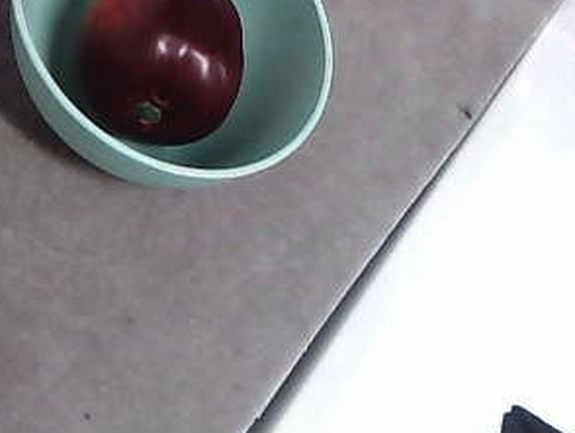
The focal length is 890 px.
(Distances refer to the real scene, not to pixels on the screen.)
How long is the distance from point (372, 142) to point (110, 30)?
0.15 metres

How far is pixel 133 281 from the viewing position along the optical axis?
1.081 ft

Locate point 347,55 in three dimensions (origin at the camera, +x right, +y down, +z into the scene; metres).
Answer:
(0.028, -0.075, 0.417)

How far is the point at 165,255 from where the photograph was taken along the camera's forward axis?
33.9 cm

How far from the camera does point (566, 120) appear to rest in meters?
0.48

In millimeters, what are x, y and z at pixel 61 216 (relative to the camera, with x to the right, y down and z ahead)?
(-83, 0, 323)

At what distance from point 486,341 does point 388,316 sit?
5.2 cm

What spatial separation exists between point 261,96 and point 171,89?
48mm

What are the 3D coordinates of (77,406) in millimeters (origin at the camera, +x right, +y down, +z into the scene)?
(-73, 66, 304)

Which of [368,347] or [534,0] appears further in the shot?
[534,0]

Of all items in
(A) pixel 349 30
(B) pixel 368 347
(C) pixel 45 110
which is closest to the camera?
(C) pixel 45 110

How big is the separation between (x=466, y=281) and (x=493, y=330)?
25mm

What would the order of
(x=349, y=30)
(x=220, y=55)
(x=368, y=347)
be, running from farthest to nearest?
(x=349, y=30)
(x=368, y=347)
(x=220, y=55)

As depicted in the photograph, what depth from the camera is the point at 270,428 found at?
0.34 metres

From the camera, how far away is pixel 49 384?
30.1cm

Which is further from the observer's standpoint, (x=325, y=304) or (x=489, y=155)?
(x=489, y=155)

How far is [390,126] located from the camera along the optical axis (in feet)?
1.36

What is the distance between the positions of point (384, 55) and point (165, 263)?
0.16 meters

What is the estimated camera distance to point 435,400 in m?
0.38

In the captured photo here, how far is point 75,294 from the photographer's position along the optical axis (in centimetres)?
31.6

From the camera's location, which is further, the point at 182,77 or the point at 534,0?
the point at 534,0

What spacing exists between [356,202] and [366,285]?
3.7 centimetres

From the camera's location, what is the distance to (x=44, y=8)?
330mm
